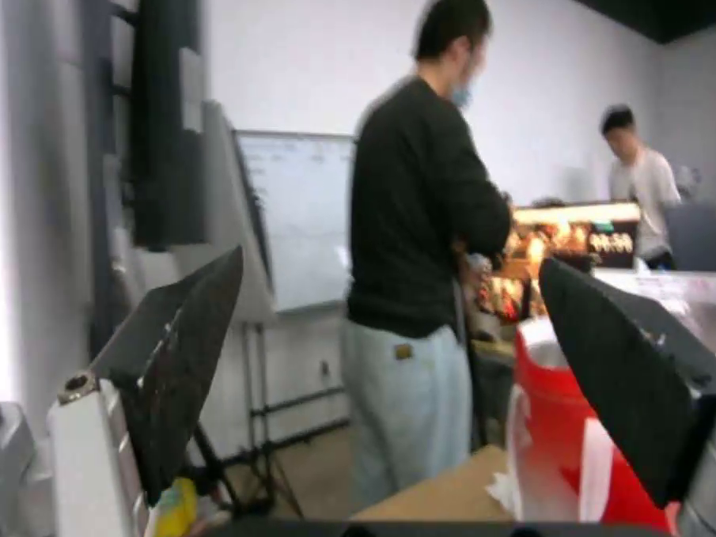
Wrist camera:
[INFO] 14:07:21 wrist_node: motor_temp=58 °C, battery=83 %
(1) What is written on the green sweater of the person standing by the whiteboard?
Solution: The sweater is black, not green, and no writing is visible on it.
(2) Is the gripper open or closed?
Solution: It is open.
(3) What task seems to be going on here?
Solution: The open gripper is near a red and white object, perhaps to grasp it, but the task isn't clear.
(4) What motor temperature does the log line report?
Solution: 58 °C
(5) How much distance separates the camera from the spot at 530,107 in m? No need to be exact. Reply in plain English.
Solution: The spot at 530,107 sits about 3.8 m away.
